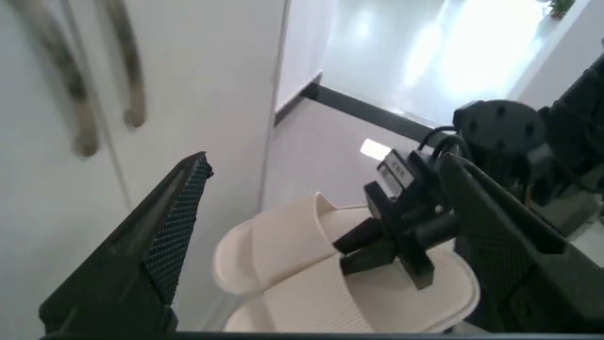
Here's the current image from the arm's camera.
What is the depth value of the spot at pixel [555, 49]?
That's 107.4 centimeters.
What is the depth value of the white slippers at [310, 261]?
That's 29.7 centimeters.
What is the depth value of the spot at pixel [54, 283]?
That's 20.2 centimeters.
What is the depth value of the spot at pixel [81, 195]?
That's 20.2 centimeters.
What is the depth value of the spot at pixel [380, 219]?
That's 30.4 centimeters.
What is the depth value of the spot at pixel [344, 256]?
That's 30.2 centimeters.
